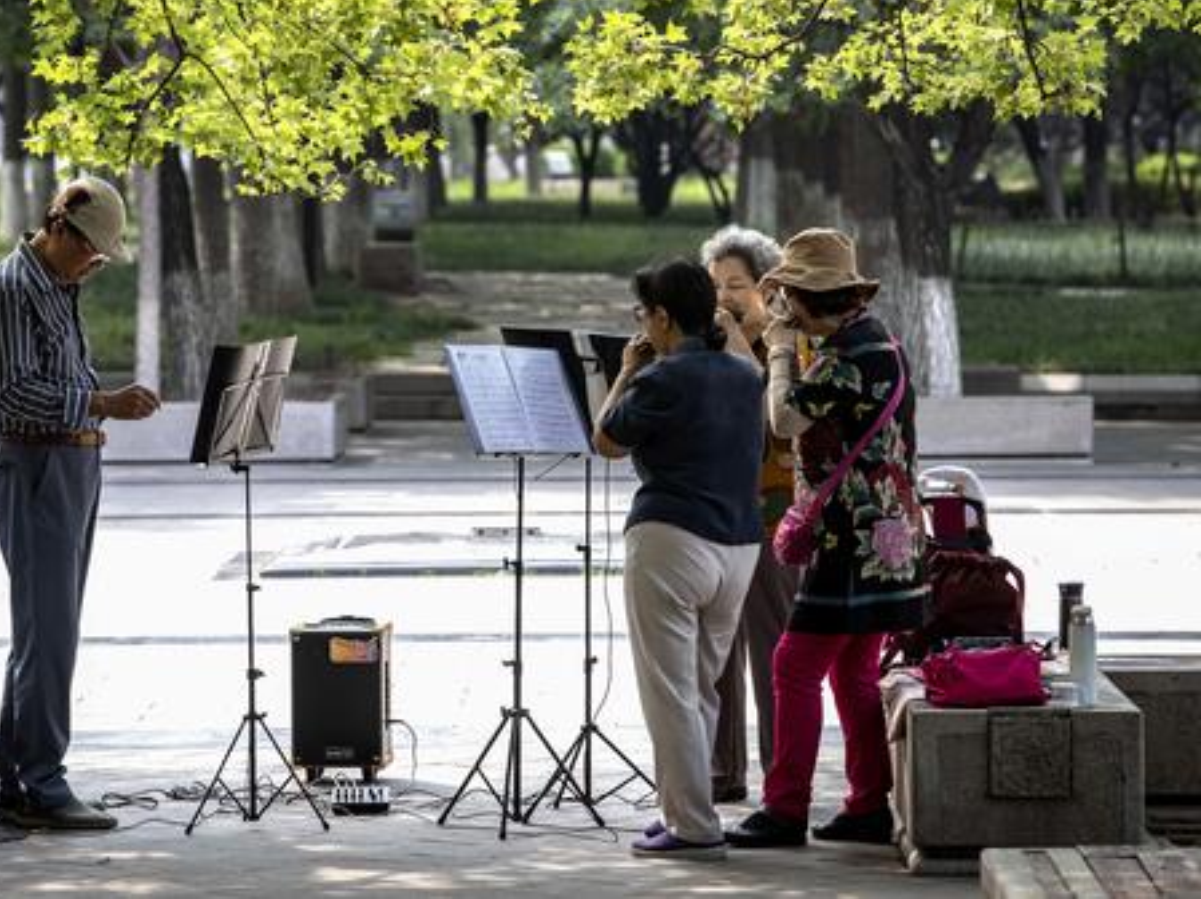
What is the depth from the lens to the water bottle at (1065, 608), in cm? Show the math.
Edge pixels: (1067, 581), (1066, 649)
Actual size parallel to the image plane ≈ 19.9 cm
Apparent size = √((1067 − 1066)² + (649 − 581)²) = 68 px
Focal length ≈ 6540 px
Depth = focal length × actual size ÷ apparent size = 6540 × 19.9 ÷ 68 = 1913.9 cm
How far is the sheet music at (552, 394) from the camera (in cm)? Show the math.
Edge pixels: (532, 347), (566, 455)
Actual size parallel to the image plane ≈ 32.7 cm
Apparent size = √((566 − 532)² + (455 − 347)²) = 113 px
Depth = focal length × actual size ÷ apparent size = 6540 × 32.7 ÷ 113 = 1892.5 cm
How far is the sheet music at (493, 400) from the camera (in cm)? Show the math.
Edge pixels: (471, 345), (507, 455)
Actual size parallel to the image plane ≈ 33.0 cm
Apparent size = √((507 − 471)² + (455 − 345)²) = 116 px
Depth = focal length × actual size ÷ apparent size = 6540 × 33.0 ÷ 116 = 1860.5 cm
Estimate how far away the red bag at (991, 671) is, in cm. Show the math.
Edge pixels: (921, 677), (1043, 674)
Actual size parallel to the image plane ≈ 32.7 cm
Apparent size = √((1043 − 921)² + (677 − 674)²) = 122 px
Depth = focal length × actual size ÷ apparent size = 6540 × 32.7 ÷ 122 = 1752.9 cm
